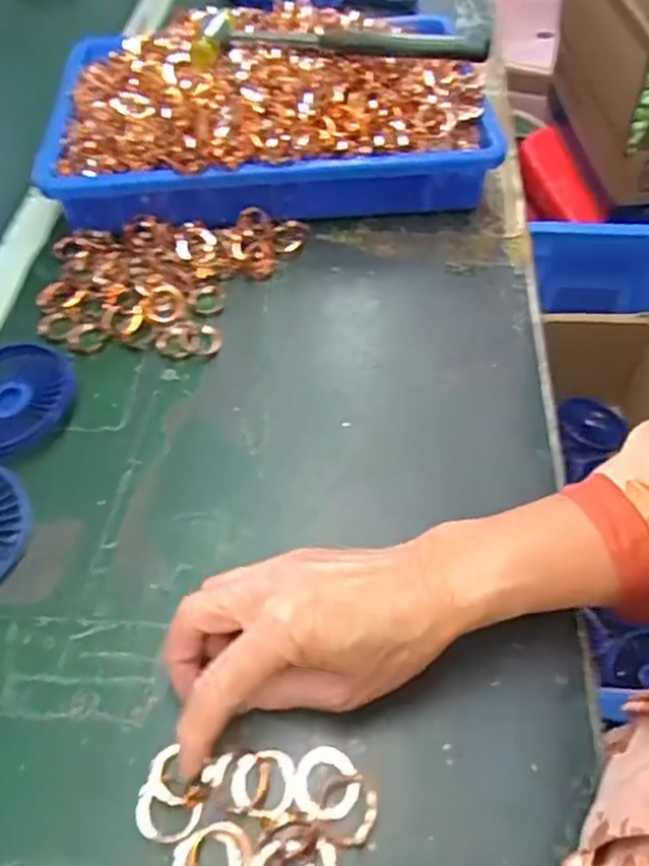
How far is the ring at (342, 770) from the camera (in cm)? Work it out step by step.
Edges: (324, 745), (324, 820)
Real size: about 3.5 cm
Size in pixels = 820 - 745 = 75 px
Focal length: about 720 px
Depth = focal length * real size / size in pixels = 720 * 3.5 / 75 = 33.6 cm
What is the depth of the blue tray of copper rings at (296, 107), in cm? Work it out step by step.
Edges: (35, 158), (505, 137)
Real size: about 40.6 cm
Size in pixels = sqrt((505 - 35)^2 + (158 - 137)^2) = 470 px
Depth = focal length * real size / size in pixels = 720 * 40.6 / 470 = 62.2 cm
